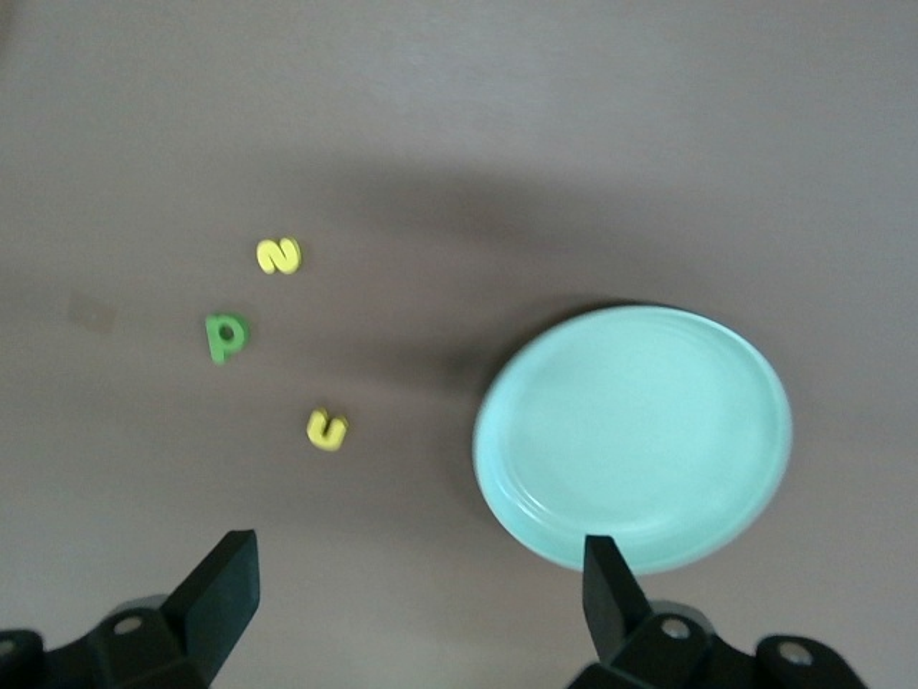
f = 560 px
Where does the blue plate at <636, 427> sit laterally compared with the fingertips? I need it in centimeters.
right: 12.7
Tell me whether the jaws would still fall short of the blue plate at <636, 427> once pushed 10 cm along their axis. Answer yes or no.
Yes.
